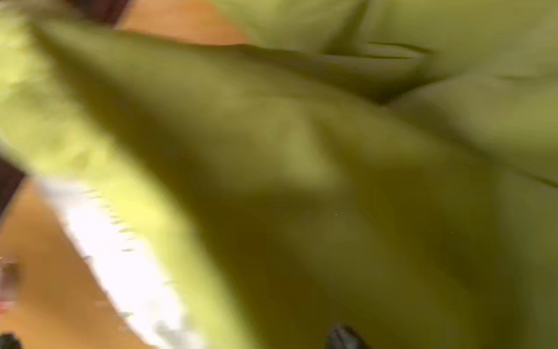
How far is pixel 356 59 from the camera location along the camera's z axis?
1.254ft

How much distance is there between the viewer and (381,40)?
42.2 cm

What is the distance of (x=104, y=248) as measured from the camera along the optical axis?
0.153m

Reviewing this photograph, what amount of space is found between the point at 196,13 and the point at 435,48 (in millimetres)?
378

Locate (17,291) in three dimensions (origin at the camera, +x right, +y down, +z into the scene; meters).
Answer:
(-0.327, 0.140, 0.562)

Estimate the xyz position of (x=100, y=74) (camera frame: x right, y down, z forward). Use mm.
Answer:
(-63, -33, 156)

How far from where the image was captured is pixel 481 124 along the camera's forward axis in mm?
332

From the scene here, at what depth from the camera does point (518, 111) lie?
1.069ft

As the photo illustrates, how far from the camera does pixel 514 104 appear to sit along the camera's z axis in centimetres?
32.9

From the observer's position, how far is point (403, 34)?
411 mm

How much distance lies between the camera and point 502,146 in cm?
32.2

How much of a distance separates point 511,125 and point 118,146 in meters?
0.263

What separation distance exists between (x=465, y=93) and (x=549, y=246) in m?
0.107

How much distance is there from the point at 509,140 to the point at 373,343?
172 millimetres

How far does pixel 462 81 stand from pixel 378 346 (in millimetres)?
213

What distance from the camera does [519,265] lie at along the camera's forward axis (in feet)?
0.937

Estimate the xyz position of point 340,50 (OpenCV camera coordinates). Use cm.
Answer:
(5.3, -10.6, 43.8)
